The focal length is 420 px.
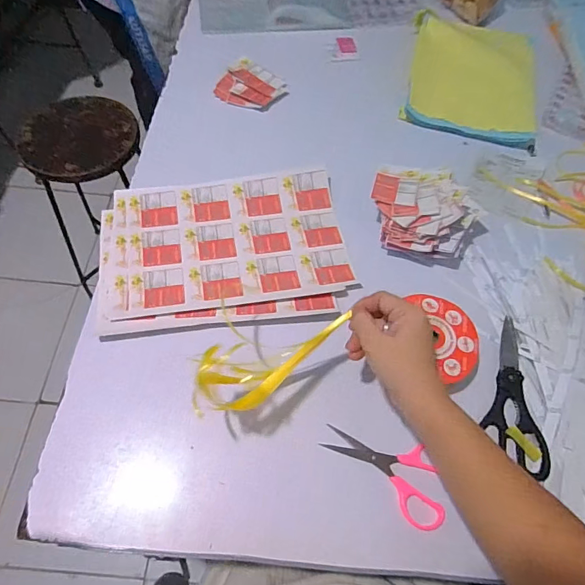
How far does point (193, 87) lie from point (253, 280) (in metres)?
0.394

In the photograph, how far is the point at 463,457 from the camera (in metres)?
0.345

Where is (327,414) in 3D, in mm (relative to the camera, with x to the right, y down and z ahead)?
(39, 140, 468)

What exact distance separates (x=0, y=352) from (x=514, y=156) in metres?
1.554

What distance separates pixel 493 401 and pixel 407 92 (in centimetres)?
54.5

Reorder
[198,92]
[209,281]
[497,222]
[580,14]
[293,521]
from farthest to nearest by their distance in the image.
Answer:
[580,14] > [198,92] > [497,222] > [209,281] > [293,521]

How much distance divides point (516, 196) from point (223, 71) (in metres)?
0.535

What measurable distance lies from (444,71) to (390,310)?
562 mm

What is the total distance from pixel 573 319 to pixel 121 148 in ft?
3.223

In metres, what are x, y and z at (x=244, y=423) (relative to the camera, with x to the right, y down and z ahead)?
(-0.054, 0.146, 0.454)

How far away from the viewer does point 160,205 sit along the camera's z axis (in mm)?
604

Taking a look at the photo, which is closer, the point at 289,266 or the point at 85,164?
the point at 289,266

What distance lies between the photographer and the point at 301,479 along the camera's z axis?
431 millimetres

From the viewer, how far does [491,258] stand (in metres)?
0.593

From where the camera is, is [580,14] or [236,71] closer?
[236,71]

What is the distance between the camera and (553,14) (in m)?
0.925

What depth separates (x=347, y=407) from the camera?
0.475 m

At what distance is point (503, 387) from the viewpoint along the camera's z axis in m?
0.490

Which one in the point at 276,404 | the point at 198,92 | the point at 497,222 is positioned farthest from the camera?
the point at 198,92

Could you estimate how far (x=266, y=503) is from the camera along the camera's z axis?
16.43 inches

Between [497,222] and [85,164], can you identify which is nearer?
[497,222]

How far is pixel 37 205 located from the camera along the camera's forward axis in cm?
153.1

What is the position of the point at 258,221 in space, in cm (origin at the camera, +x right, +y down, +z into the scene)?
(-4.9, -9.9, 59.7)
